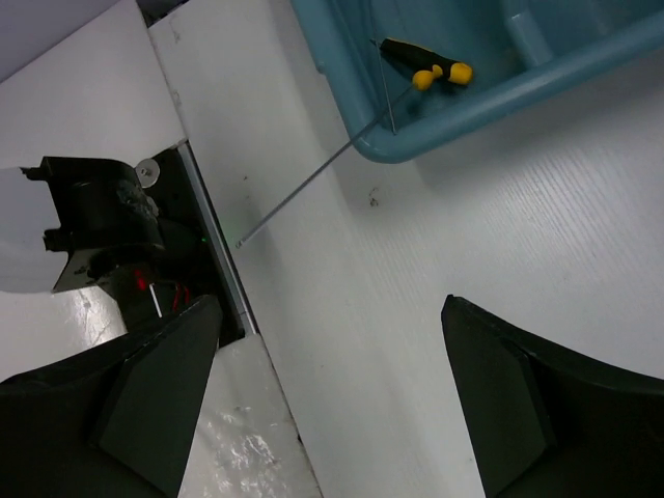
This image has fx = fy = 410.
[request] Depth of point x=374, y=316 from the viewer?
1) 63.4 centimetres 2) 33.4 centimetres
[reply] 2
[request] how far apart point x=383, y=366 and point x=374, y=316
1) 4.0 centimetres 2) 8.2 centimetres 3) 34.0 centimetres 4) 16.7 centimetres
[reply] 1
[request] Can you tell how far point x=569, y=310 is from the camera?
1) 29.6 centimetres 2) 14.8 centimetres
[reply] 1
